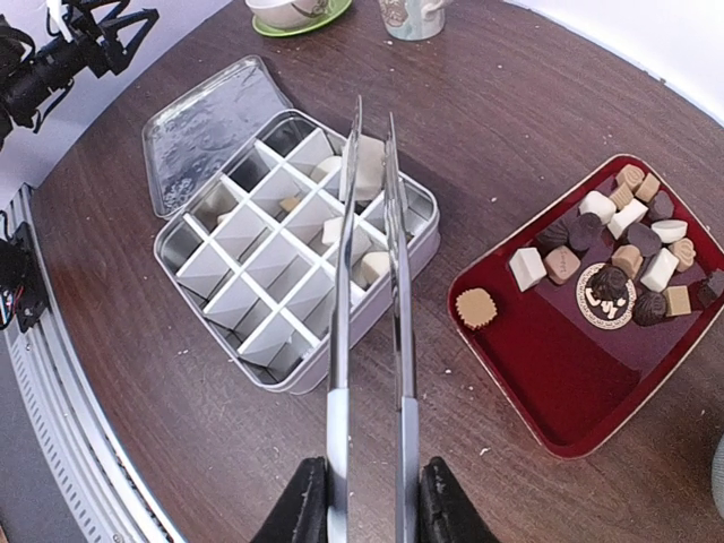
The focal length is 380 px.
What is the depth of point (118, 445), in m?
0.302
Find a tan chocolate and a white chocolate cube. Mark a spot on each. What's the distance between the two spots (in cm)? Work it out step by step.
Tan chocolate: pixel (627, 257), depth: about 25.3 cm
White chocolate cube: pixel (526, 263), depth: about 26.8 cm
Gap in the image plane: about 8.6 cm
Depth gap = 26.8 - 25.3 = 1.5 cm
Straight-line distance = sqrt(gap in the image plane^2 + depth gap^2) = sqrt(8.6^2 + 1.5^2) = 8.7 cm
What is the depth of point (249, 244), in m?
0.338
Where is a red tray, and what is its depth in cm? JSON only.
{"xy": [577, 378], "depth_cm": 25.5}
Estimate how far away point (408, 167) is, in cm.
34.6
